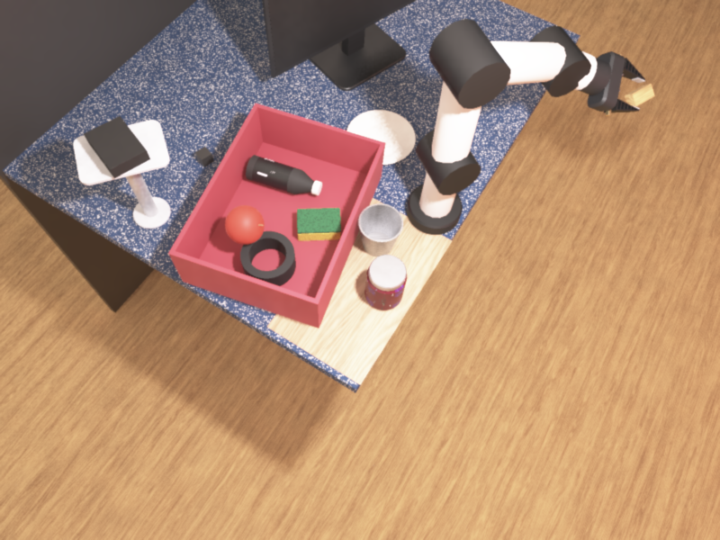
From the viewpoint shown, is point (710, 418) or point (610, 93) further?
point (710, 418)

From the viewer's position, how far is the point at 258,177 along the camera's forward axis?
1279mm

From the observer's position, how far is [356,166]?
4.371 feet

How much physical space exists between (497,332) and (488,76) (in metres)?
1.303

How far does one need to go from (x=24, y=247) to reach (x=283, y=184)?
1346 mm

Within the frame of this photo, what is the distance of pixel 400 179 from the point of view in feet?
4.416

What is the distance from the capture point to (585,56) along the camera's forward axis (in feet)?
3.641

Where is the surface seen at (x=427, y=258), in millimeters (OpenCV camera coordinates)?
(146, -24, 1253)

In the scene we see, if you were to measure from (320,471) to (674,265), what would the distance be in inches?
59.26

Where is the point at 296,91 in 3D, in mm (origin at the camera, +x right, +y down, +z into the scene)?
(-158, -446, 1455)

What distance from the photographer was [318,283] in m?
1.210

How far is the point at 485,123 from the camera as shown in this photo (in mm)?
1434

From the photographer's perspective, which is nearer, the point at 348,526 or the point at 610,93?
the point at 610,93

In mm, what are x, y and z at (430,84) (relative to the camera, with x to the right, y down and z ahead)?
(180, -473, 1487)

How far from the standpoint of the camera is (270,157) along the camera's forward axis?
4.439ft

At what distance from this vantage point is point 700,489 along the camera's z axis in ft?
6.006

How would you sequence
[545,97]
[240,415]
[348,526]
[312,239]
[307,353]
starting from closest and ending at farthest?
1. [307,353]
2. [312,239]
3. [348,526]
4. [240,415]
5. [545,97]

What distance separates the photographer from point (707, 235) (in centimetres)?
226.8

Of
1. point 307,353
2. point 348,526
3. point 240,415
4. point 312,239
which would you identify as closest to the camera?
point 307,353

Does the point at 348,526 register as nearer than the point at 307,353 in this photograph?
No

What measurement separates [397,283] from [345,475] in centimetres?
93.3

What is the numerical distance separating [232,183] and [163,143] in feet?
0.670

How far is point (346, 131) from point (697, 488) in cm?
157.6
